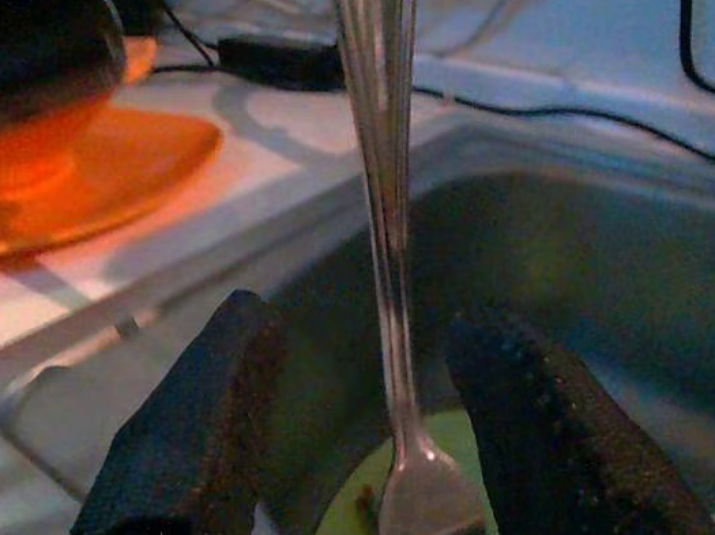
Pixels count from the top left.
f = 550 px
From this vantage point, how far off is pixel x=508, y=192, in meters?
about 0.390 m

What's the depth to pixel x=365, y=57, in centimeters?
about 8.4 cm

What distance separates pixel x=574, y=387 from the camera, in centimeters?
about 7.3 cm

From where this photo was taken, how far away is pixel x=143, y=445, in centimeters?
about 6.2 cm

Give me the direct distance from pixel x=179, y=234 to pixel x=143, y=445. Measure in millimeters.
about 194 mm

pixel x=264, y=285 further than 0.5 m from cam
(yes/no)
no

